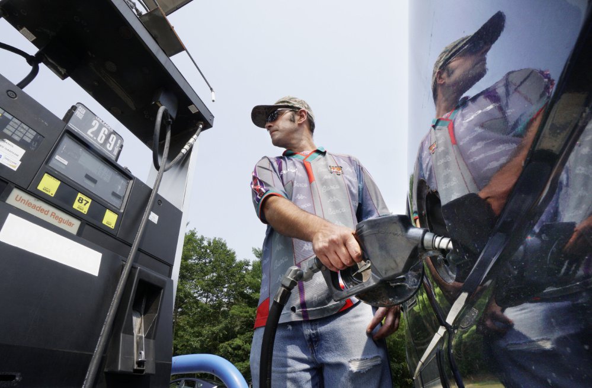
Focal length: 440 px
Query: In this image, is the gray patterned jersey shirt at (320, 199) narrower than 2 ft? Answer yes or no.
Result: yes
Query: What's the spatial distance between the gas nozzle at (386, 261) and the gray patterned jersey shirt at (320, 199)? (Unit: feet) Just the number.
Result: 2.3
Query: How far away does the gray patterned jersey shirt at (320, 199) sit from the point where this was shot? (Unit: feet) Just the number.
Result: 5.3
